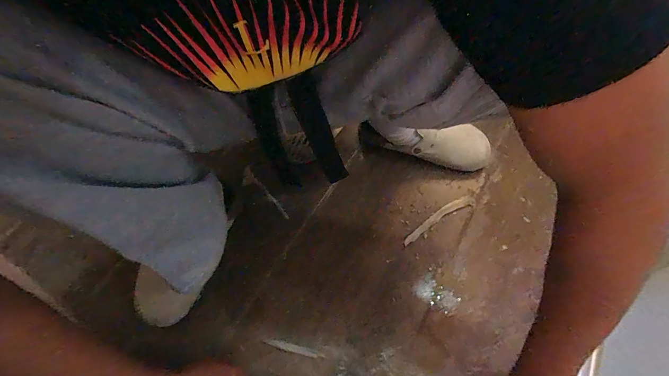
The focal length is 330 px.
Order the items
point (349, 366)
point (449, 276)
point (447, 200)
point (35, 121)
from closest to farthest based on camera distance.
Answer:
point (35, 121) < point (349, 366) < point (449, 276) < point (447, 200)

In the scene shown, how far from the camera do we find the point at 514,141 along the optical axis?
584mm

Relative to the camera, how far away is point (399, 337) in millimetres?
463

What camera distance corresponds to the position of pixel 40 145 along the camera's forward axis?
0.215 m

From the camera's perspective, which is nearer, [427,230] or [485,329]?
[485,329]

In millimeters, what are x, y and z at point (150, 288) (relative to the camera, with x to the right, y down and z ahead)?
(-274, 149, 495)

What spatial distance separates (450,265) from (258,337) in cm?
30.0

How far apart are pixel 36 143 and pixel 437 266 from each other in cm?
48.2

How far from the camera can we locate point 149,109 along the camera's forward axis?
26.7 cm

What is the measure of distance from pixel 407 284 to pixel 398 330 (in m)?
0.069

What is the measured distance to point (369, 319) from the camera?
0.480 m

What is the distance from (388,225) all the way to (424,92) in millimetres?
325

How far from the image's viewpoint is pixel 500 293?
489 mm

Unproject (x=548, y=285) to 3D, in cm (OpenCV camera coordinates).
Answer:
(19.3, 8.8, 30.0)

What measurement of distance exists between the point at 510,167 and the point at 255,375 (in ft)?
1.691

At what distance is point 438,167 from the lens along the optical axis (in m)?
0.596

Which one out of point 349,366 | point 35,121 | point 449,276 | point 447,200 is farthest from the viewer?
point 447,200

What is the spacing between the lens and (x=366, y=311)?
19.11 inches

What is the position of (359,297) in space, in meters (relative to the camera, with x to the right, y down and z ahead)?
(0.037, 0.164, 0.495)

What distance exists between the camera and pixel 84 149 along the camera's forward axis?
9.40 inches

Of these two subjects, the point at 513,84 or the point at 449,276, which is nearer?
the point at 513,84

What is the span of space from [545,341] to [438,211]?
0.267 m
